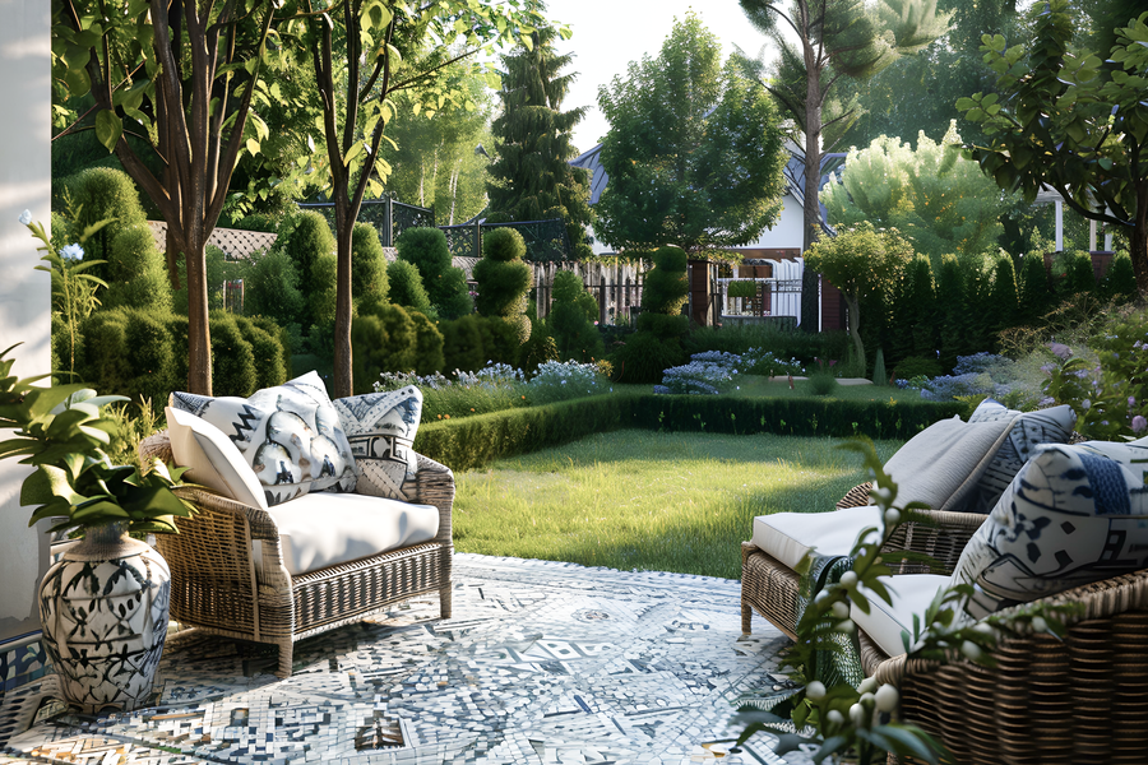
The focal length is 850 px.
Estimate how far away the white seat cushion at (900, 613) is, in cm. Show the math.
Endpoints: (858, 583), (949, 583)
Physical size ≈ 23.2 cm
Apparent size = 949 - 858 = 91 px
Depth = focal length × physical size / apparent size = 850 × 23.2 / 91 = 216.7 cm
